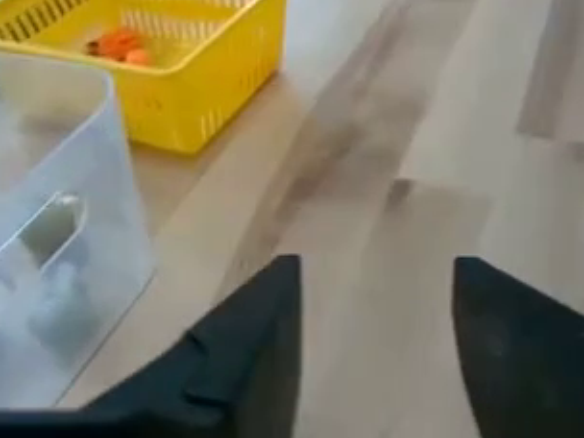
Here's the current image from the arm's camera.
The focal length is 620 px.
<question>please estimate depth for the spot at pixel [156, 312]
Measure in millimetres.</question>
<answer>242 millimetres</answer>
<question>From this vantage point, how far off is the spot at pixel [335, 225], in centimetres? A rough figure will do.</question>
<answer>26 centimetres</answer>
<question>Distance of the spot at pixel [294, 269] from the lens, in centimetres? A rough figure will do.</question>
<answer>10 centimetres</answer>
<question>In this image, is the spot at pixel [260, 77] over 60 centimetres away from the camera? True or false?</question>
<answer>false</answer>
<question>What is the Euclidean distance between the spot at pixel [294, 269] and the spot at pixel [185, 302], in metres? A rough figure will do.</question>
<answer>0.15 metres</answer>
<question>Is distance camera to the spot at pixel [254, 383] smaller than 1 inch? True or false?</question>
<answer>false</answer>
